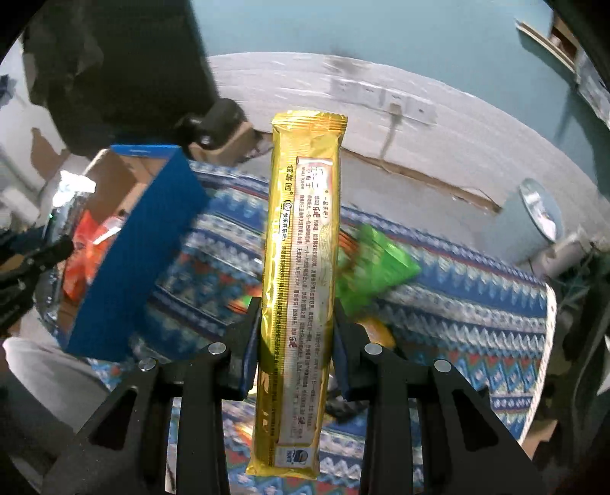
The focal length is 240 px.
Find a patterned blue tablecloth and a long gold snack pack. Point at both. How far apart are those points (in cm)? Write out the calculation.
Patterned blue tablecloth: at (458, 289), depth ≈ 26.1 cm
Long gold snack pack: at (303, 244), depth ≈ 9.6 cm
Gap in the image plane ≈ 22.6 cm
Depth gap = 26.1 − 9.6 = 16.5 cm
Straight-line distance = √(gap in the image plane² + depth gap²) = √(22.6² + 16.5²) = 28.0 cm
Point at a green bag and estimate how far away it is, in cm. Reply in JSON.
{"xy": [378, 263], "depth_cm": 23.3}
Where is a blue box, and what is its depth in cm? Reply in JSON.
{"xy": [137, 244], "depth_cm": 24.5}
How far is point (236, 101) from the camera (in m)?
0.83
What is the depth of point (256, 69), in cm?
66.2
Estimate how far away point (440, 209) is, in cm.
74.0
